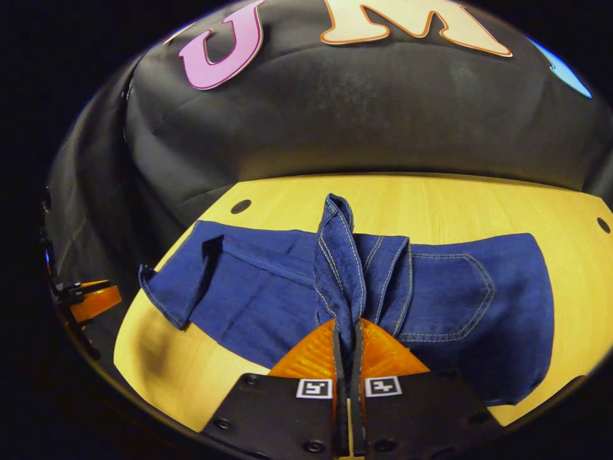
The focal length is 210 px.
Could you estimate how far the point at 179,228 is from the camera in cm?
88.0

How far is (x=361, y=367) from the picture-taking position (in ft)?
0.248

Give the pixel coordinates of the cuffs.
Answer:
(158, 291)

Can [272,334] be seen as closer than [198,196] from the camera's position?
Yes

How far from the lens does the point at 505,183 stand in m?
0.278

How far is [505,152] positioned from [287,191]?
513mm

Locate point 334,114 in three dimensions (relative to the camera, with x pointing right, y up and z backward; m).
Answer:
(0.044, 0.260, -0.346)

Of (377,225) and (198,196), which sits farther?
(198,196)

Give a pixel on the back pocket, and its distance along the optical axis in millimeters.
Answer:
(449,294), 155 millimeters

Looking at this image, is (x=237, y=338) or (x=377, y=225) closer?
(x=237, y=338)

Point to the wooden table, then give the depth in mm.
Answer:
[449,198], 306 mm

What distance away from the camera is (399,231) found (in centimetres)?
28.8

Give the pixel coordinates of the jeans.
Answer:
[481,307]

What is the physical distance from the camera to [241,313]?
0.227 meters

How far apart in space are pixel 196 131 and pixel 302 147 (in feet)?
1.086

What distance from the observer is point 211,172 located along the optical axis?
0.578 meters

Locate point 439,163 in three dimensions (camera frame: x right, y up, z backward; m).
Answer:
(0.270, 0.163, -0.341)

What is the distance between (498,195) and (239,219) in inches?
22.46

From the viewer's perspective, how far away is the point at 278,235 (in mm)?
320

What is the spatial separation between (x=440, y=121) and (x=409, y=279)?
0.338m

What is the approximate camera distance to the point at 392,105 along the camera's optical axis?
0.289 metres
